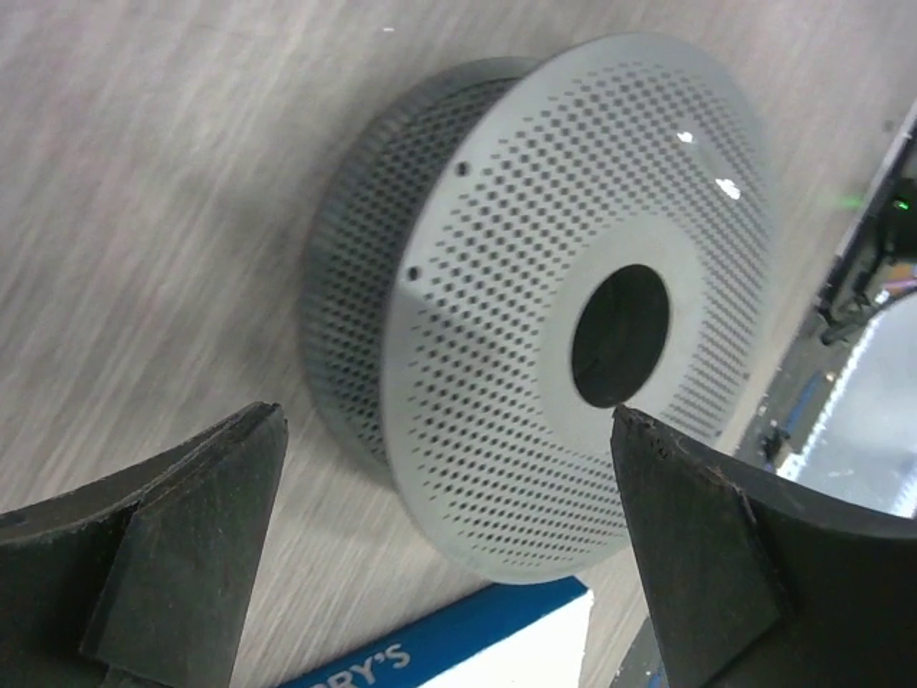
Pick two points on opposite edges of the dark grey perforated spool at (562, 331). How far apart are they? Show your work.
Physical size ≈ 18.6 cm
Opposite edges: (446, 551), (708, 58)
Size in pixels = √((708 - 446)² + (551 - 58)²) = 558 px
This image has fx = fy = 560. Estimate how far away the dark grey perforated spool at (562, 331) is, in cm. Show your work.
Depth = focal length · physical size / size in pixels = 560 · 18.6 / 558 = 18.7 cm
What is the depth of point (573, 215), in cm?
17.3
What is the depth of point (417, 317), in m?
0.152
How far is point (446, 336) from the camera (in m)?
0.159
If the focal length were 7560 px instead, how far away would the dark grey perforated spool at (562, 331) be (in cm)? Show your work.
Depth = focal length · physical size / size in pixels = 7560 · 18.6 / 558 = 252.0 cm
